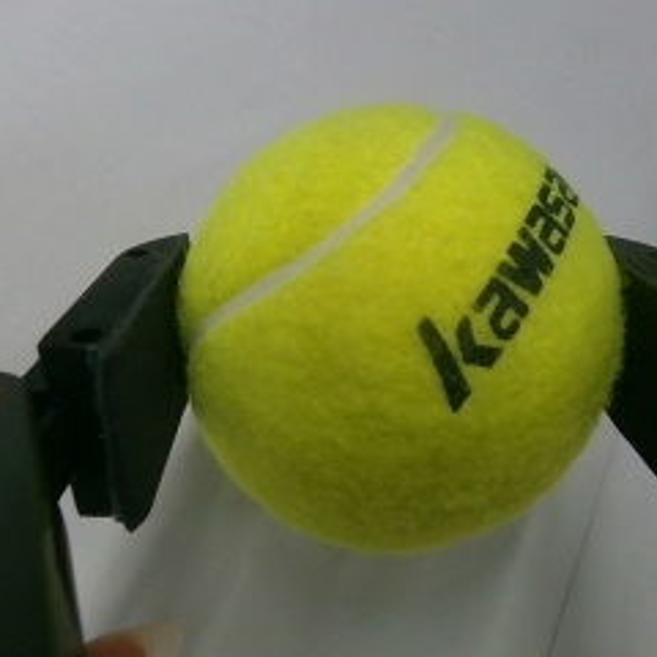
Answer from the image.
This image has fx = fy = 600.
Does the tennis ball fit in 10 centimeters of space side to side? Yes or no?
Yes
How far away from the viewer does the tennis ball sit? Use centimeters. Roughly is fine.
7 centimeters
